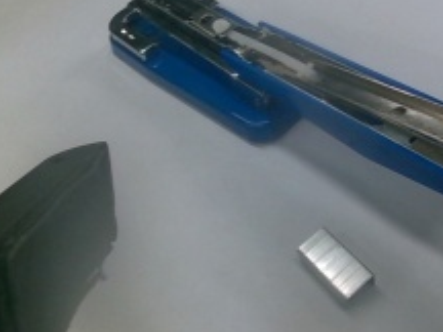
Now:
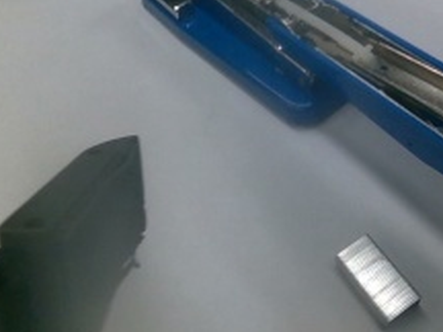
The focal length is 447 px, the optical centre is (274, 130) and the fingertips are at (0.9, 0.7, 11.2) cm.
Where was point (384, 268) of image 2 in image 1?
[340, 254]
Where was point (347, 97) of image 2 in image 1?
[300, 113]
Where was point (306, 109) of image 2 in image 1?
[264, 127]
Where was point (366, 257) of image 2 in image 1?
[323, 247]
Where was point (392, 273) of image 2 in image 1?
[347, 257]
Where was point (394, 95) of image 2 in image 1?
[335, 102]
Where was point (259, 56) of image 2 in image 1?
[219, 85]
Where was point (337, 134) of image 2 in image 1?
[294, 146]
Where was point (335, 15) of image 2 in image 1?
[280, 41]
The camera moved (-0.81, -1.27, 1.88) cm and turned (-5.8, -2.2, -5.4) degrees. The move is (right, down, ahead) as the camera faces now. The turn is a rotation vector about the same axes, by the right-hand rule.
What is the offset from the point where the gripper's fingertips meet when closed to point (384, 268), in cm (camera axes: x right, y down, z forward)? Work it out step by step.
Match in image 1: (340, 254)
Lens distortion: small
With the camera's turn undone = (340, 254) rotated by (5.8, 2.2, 5.4) degrees = (346, 213)
Shift in y = 213 - 268 = -55 px
Pixels from centre = 213 - 130 = 83 px
Depth = (focal length * move down - pixels from centre * move ahead) / shift = (447 * (-1.27) - 83 * 1.88) / (-55) = (-567.69 - 156.04) / (-55) = -723.73 / (-55) = 13.2 cm
Right of the camera = (x - centre x) * depth / focal length = (384 - 274) * 13.2 / 447 = 3.2 cm
Down from the camera = (y - centre y) * depth / focal length = (268 - 130) * 13.2 / 447 = 4.1 cm
From the fingertips = (right, down, depth) - fingertips = (3.2, 4.1, 13.2) - (0.9, 0.7, 11.2) = (2.3, 3.4, 2.0) cm
Is that point where the fingertips would close? no
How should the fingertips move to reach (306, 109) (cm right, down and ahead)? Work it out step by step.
Match in image 1: (264, 127)
Lens distortion: small
With the camera's turn undone = (264, 127) rotated by (5.8, 2.2, 5.4) degrees = (284, 82)
Shift in y = 82 - 109 = -27 px
Pixels from centre = 82 - 130 = -48 px
Depth = (focal length * move down - pixels from centre * move ahead) / shift = (447 * (-1.27) - (-48) * 1.88) / (-27) = (-567.69 - (-90.24)) / (-27) = -477.45 / (-27) = 17.7 cm
Right of the camera = (x - centre x) * depth / focal length = (306 - 274) * 17.7 / 447 = 1.3 cm
Down from the camera = (y - centre y) * depth / focal length = (109 - 130) * 17.7 / 447 = -0.8 cm
From the fingertips = (right, down, depth) - fingertips = (1.3, -0.8, 17.7) - (0.9, 0.7, 11.2) = (0.4, -1.5, 6.5) cm
Is that point where the fingertips would close? no
